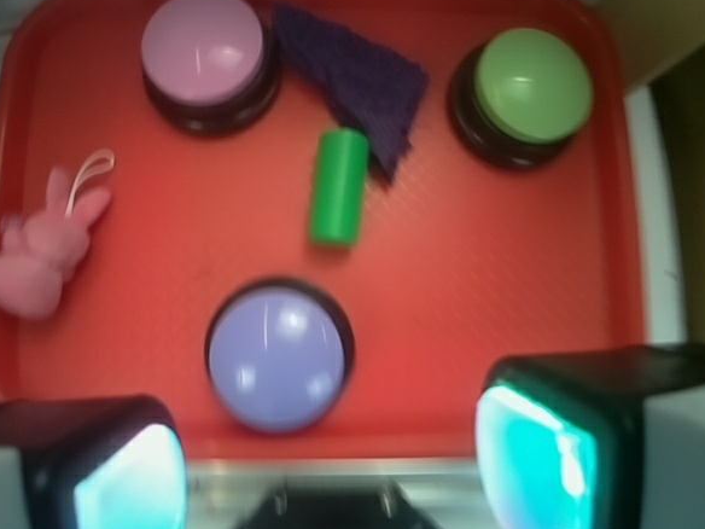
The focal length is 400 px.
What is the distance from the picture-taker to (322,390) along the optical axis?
22.7 cm

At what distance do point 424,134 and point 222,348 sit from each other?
0.19 meters

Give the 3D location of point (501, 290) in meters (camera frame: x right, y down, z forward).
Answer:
(0.101, 0.017, 0.271)

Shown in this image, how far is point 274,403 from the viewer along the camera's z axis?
22.4 cm

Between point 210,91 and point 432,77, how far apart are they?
15.2 cm

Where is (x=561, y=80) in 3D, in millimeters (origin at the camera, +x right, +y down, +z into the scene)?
(129, -113, 242)

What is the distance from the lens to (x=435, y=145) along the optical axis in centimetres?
27.9

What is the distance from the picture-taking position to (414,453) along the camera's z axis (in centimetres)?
25.0

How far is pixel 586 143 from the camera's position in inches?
11.20

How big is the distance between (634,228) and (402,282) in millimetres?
158

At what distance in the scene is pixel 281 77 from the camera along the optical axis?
0.920 feet

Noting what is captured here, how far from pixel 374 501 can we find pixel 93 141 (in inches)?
12.34

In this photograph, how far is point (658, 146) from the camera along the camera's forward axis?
286 millimetres

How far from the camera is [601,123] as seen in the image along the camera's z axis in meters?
0.27

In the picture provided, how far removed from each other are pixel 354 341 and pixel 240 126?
6.50 inches

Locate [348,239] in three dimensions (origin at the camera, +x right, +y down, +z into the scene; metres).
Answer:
(-0.003, -0.015, 0.249)

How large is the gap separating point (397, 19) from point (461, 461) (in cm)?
30.8

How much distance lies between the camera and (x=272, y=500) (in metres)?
0.24
